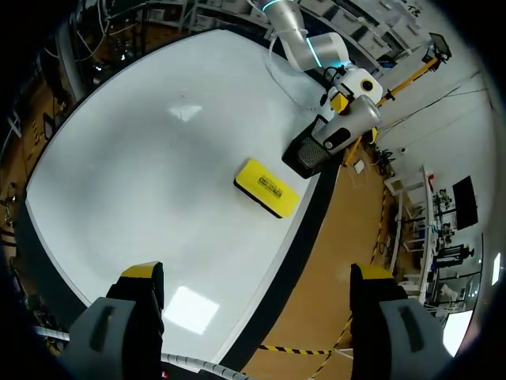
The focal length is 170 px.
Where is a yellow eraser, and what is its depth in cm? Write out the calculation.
Pixel: (266, 189)
Edges: (242, 169), (292, 210)
Size in pixels = sqrt((292 - 242)^2 + (210 - 169)^2) = 65 px
Real size: about 10.9 cm
Distance = focal length * real size / size in pixels = 170 * 10.9 / 65 = 28.5 cm
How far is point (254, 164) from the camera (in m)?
0.276
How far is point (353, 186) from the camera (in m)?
1.603
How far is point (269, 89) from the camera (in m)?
0.383
